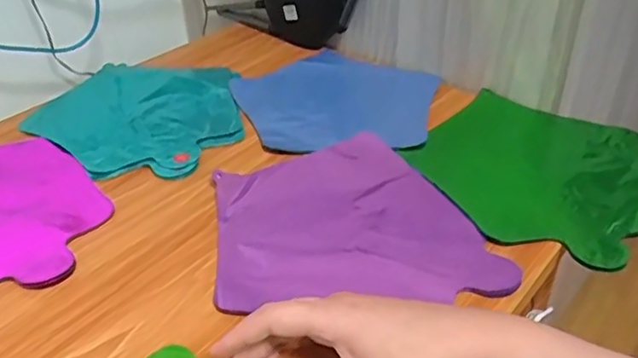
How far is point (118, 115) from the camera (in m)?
0.663
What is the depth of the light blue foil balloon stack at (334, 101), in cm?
69.0
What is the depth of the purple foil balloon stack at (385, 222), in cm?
50.7
